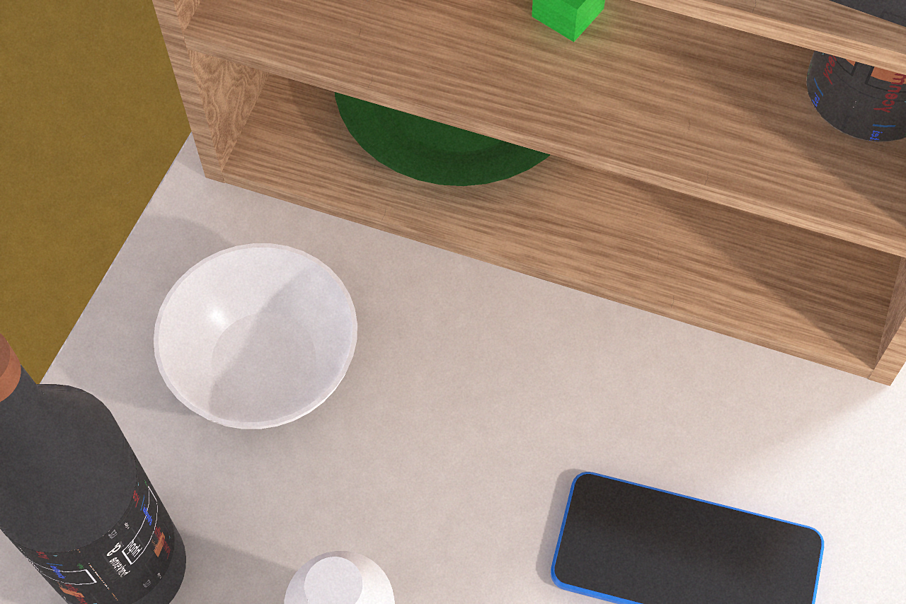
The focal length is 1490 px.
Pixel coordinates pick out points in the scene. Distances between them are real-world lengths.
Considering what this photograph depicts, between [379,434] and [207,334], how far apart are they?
12.9cm

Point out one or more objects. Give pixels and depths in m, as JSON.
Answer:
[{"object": "bowl", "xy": [255, 335], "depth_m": 0.957}]

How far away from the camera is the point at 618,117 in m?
0.836

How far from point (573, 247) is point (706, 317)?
0.097 meters

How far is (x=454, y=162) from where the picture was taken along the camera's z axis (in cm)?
99.1

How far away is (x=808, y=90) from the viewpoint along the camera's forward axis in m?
0.835

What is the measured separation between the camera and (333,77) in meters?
0.850

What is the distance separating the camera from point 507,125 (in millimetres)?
834

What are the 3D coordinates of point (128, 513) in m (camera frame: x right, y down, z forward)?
(-0.165, 0.108, 0.757)

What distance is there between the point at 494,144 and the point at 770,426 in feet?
0.858

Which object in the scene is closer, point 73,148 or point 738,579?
point 738,579

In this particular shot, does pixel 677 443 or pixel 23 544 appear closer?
pixel 23 544

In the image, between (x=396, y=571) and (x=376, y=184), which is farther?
(x=376, y=184)

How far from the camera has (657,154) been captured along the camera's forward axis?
2.706ft

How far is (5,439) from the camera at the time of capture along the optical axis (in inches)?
26.19

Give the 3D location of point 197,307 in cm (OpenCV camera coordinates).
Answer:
(-16.2, 0.3, 94.6)

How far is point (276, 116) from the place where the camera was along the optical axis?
1020 mm

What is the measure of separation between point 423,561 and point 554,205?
0.253 meters
